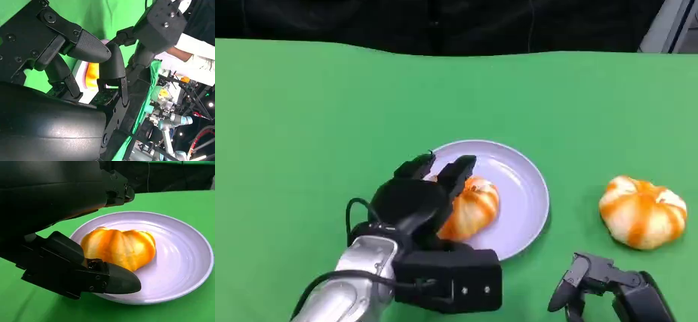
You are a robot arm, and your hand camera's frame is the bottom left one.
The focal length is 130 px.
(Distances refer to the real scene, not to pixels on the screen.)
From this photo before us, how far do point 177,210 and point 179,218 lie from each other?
4.7cm

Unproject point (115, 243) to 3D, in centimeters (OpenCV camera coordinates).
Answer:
(0.6, 0.2, 14.8)

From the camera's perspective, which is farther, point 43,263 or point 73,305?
point 73,305

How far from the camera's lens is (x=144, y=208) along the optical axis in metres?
0.351

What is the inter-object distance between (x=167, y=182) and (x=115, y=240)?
82.9 cm

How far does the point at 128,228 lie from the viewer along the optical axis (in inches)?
9.89

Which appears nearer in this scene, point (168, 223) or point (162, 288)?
point (162, 288)

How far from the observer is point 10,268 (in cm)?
19.8

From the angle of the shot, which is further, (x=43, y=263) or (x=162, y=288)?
(x=162, y=288)

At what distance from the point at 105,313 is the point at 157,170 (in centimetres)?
86.9

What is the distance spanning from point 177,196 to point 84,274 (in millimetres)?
431

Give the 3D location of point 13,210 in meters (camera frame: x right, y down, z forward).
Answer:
(-0.039, -0.013, 0.053)

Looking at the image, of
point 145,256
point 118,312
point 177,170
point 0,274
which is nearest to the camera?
point 118,312

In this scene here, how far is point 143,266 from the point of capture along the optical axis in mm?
174

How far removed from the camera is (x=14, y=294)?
6.18 inches

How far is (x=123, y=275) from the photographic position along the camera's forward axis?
0.104m

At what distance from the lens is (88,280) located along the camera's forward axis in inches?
3.62

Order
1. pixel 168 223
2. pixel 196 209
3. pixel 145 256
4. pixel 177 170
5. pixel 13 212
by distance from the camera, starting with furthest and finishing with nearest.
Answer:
pixel 177 170 > pixel 196 209 > pixel 168 223 > pixel 145 256 > pixel 13 212

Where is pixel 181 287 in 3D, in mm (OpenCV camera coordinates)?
(78, 49, 140)

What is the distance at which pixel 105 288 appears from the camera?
9.7cm

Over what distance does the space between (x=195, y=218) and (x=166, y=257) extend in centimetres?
15.8

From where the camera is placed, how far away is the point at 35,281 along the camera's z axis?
8.5 centimetres

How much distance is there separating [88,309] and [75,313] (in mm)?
13
